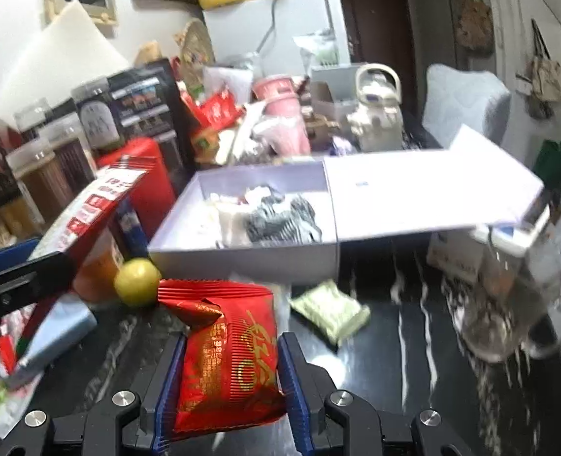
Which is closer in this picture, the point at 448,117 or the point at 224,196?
the point at 224,196

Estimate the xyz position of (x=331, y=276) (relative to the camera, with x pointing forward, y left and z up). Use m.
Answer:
(0.338, -0.058, -0.053)

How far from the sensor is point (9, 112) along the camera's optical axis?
31.9 centimetres

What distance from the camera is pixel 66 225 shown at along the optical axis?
0.444ft

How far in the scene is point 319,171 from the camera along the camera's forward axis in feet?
1.646

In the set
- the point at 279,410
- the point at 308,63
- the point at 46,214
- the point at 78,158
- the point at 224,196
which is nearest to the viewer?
the point at 279,410

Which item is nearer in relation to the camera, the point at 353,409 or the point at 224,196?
the point at 353,409

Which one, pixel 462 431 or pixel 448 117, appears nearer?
pixel 462 431

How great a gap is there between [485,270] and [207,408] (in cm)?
23.8

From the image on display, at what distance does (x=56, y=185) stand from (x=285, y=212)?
28.1 centimetres

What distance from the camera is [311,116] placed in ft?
2.249

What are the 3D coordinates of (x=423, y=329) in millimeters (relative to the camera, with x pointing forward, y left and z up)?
(274, -150, -98)

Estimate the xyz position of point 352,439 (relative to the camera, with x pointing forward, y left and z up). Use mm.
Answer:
(59, -20, -50)

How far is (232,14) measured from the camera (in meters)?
0.927

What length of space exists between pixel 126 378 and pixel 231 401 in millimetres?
239

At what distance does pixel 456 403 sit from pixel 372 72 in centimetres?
59.0

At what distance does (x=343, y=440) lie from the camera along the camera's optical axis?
0.063 m

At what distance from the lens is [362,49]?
10.811 ft

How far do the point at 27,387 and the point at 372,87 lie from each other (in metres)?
0.754

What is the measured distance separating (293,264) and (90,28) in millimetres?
670

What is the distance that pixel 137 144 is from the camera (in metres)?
0.402

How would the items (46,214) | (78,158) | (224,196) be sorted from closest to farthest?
(46,214)
(78,158)
(224,196)

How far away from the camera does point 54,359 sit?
267mm
